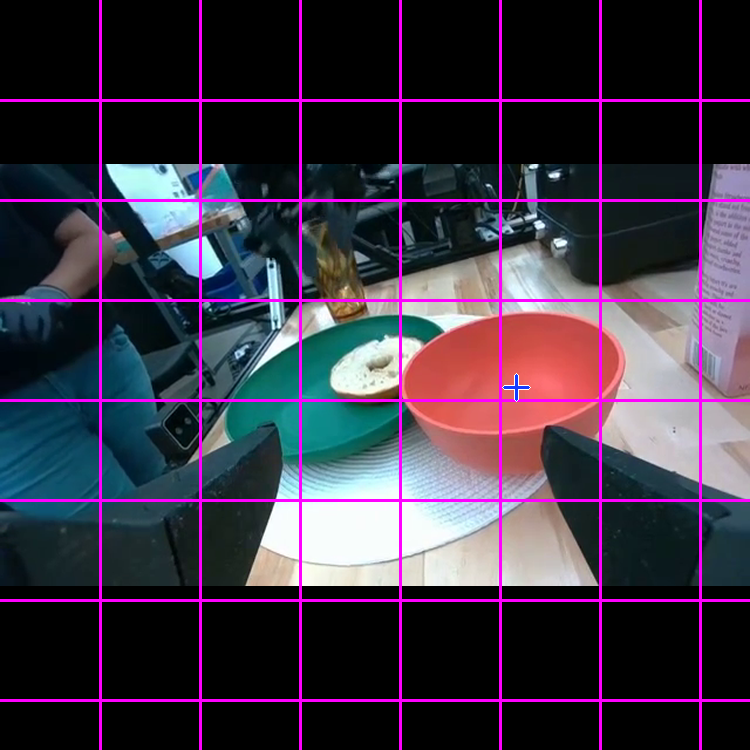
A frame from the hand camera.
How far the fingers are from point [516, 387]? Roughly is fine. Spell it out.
twenty-four centimetres
